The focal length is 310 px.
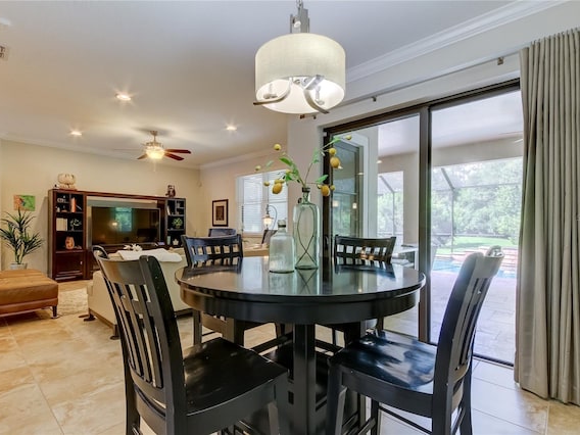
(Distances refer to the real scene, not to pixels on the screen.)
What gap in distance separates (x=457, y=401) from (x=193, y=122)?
15.8 feet

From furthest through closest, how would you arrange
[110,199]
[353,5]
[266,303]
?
[110,199] → [353,5] → [266,303]

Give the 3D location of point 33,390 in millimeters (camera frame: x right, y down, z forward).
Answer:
(-1723, 1161, 2045)

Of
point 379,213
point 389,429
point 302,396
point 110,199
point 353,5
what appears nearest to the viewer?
point 302,396

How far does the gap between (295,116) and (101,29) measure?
7.13 feet

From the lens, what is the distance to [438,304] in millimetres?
3543

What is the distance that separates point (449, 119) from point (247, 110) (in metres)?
2.59

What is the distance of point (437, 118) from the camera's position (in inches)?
119

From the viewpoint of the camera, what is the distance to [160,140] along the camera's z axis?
19.4 feet

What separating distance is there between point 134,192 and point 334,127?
5680 millimetres

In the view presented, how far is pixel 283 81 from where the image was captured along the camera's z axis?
2029 mm

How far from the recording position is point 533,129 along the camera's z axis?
7.09ft

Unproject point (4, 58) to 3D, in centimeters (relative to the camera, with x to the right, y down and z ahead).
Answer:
(-277, -154, 296)

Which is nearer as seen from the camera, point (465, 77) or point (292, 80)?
point (292, 80)

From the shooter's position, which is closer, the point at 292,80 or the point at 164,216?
the point at 292,80

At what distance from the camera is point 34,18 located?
7.85 feet

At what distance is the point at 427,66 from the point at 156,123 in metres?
3.97

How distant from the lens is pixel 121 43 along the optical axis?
2.72 m

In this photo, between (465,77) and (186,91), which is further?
(186,91)

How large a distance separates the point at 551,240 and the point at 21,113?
21.2ft

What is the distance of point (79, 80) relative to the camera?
3.41 m

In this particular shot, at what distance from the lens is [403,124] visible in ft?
10.6

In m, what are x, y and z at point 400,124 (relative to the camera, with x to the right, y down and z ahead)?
(1.17, -0.99, 3.27)
